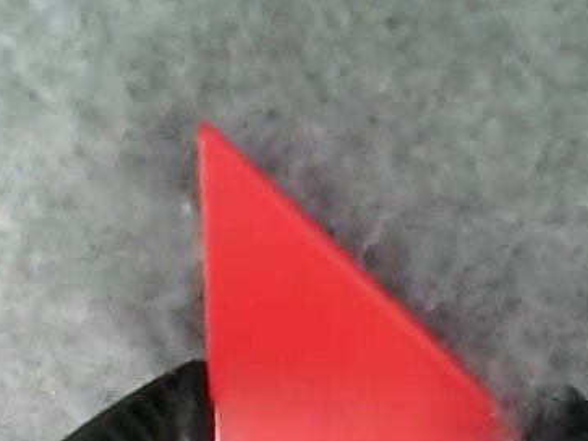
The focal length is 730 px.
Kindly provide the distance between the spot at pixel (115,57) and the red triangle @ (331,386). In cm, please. 5.7cm
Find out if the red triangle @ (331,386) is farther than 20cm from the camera No
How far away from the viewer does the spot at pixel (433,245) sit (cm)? 11.2cm
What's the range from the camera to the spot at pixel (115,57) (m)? 0.105m
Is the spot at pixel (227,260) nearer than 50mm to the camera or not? No
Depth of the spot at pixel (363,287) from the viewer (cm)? 10.3cm
